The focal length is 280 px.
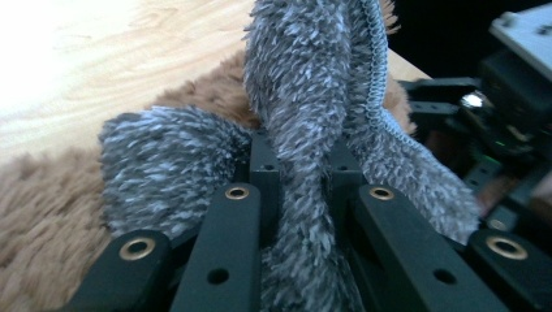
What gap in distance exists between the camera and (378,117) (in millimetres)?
120

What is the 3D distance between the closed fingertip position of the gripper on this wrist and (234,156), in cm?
2.2

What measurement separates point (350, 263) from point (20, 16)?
315 mm

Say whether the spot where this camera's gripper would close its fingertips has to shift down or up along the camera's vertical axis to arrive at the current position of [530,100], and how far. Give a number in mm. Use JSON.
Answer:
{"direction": "up", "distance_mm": 23}

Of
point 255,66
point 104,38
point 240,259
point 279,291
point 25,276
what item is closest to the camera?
point 240,259

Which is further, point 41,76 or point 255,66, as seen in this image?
point 41,76

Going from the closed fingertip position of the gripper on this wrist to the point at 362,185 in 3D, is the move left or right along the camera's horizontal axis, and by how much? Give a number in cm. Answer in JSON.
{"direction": "right", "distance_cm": 2.1}

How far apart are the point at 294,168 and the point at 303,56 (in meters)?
0.041

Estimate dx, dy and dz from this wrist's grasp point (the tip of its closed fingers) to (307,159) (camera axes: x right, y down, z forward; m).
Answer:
(0.005, 0.006, -0.017)

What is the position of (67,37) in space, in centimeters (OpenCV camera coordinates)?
(-17.7, -10.1, 23.7)

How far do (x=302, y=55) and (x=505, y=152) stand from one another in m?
0.141

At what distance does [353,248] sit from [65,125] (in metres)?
0.208

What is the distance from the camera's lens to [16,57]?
210mm

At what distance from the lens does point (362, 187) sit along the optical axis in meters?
0.079

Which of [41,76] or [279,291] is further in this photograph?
[41,76]

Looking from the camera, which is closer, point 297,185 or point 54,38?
point 297,185

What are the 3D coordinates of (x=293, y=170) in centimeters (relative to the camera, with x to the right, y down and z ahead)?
(0.6, 0.5, 9.0)

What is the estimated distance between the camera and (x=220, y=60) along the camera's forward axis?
0.934 feet

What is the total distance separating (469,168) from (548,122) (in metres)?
0.049

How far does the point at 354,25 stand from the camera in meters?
0.122

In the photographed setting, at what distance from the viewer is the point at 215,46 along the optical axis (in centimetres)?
29.4

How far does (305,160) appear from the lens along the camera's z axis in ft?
0.296

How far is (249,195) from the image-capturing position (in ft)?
0.251

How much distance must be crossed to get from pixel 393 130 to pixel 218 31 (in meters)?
0.257

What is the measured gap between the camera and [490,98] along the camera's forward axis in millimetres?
167

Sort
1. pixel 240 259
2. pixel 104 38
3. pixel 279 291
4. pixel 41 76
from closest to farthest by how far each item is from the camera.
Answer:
pixel 240 259 → pixel 279 291 → pixel 41 76 → pixel 104 38

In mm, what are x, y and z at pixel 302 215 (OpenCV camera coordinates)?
(8, 17, 83)
